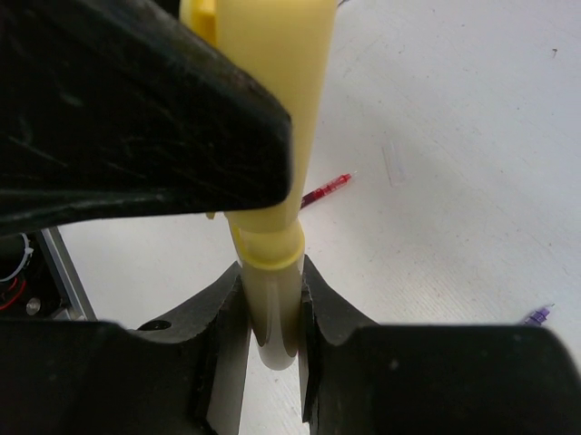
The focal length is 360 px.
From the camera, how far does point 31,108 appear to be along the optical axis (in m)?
0.04

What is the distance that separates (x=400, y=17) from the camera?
0.39 meters

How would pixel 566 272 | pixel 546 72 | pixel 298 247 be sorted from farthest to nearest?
pixel 546 72, pixel 566 272, pixel 298 247

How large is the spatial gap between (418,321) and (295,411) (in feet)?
0.43

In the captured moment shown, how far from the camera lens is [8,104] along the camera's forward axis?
3.9 cm

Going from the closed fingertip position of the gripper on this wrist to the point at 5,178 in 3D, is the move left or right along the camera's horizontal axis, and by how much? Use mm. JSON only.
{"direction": "left", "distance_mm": 31}

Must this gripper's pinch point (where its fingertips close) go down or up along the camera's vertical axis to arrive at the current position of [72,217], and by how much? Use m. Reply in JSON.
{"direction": "up", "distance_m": 0.017}

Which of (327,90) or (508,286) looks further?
(327,90)

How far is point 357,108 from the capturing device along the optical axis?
37.2 cm

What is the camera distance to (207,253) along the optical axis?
0.37m

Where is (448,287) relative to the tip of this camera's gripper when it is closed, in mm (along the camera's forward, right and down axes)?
(151, 140, 39)

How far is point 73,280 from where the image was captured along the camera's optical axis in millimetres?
412

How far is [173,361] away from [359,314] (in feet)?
0.17

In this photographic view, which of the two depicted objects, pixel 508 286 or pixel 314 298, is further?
pixel 508 286

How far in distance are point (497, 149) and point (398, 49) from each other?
0.499 feet

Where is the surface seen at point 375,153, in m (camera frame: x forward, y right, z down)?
(0.353, 0.084, -0.069)

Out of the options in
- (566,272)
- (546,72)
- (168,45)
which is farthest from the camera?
(546,72)

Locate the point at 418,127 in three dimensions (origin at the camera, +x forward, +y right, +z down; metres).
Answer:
(0.348, 0.126, -0.094)

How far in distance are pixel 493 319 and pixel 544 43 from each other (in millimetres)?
268

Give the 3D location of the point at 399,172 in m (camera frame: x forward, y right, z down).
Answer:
(0.340, 0.104, -0.048)

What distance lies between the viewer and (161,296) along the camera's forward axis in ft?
1.22

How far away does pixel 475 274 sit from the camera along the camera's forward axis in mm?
298

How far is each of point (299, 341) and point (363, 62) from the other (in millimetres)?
352

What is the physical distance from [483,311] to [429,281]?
4.7 centimetres

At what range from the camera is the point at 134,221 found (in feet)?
1.35

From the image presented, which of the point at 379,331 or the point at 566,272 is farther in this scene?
the point at 566,272

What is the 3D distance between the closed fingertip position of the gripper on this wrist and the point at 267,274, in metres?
0.07
